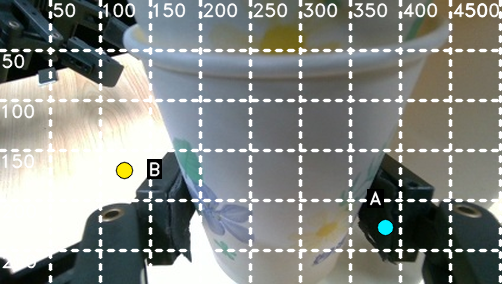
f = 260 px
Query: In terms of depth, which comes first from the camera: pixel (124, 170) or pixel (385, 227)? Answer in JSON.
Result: {"value": "pixel (385, 227)"}
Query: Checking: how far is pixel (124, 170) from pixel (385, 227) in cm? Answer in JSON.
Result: {"value_cm": 19.4}
